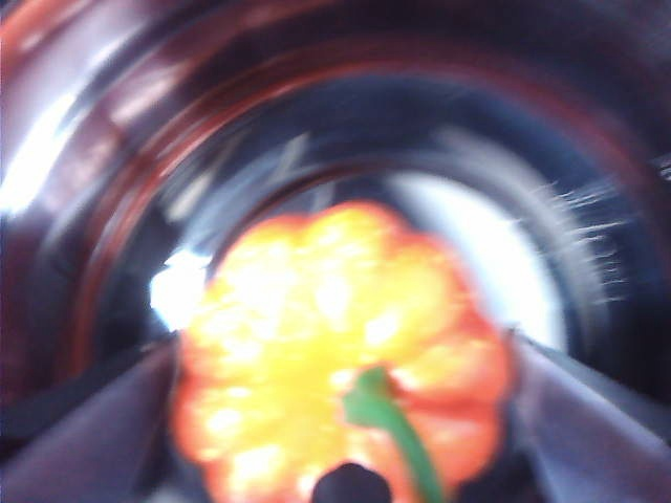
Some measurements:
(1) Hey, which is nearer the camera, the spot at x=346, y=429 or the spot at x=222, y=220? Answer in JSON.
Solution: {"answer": "spot at x=346, y=429"}
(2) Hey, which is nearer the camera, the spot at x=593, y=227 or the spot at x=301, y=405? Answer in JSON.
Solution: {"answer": "spot at x=301, y=405"}
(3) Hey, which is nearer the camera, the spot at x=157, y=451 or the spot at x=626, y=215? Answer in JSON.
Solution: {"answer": "spot at x=157, y=451"}
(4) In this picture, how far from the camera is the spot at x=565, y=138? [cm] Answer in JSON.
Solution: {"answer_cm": 14.9}
